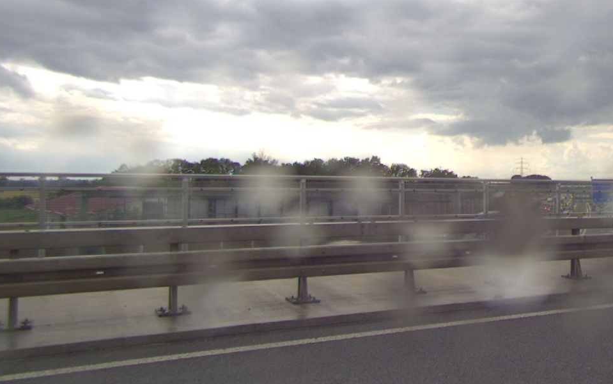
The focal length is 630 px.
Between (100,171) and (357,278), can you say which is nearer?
(357,278)

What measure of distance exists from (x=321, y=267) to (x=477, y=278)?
2275 mm

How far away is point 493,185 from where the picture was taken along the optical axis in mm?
11665

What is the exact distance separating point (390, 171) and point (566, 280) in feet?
12.3

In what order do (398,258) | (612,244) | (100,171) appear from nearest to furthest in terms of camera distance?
(398,258)
(612,244)
(100,171)

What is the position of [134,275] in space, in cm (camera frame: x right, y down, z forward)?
(-151, 72, 616)

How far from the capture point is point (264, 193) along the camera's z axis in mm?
43005

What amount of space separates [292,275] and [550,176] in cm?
717

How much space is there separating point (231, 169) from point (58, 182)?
2276 mm

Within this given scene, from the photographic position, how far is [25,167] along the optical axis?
9158mm

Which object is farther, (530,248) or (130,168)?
(130,168)

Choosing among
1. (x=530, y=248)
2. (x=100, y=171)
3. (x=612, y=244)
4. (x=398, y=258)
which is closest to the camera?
(x=398, y=258)

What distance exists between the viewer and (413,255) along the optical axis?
23.5ft

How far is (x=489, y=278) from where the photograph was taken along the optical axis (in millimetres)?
7752

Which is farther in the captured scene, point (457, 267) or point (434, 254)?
point (457, 267)

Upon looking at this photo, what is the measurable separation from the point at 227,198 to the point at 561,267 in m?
36.8

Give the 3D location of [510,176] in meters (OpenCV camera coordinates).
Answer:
(3.94, -0.28, 11.73)

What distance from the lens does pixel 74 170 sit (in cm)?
931

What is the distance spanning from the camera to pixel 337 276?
8029 millimetres

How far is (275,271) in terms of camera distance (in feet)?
21.7

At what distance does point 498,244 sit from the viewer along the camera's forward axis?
769 centimetres

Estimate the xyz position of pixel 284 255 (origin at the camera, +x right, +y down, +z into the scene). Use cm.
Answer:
(-20, 63, 673)

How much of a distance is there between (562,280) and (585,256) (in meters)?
2.24
